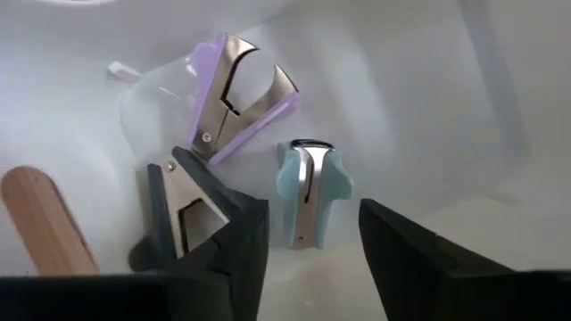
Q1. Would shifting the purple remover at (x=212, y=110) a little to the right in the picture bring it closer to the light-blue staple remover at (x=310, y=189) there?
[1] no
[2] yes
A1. 2

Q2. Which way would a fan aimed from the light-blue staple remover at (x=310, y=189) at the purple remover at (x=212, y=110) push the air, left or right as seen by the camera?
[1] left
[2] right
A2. 1

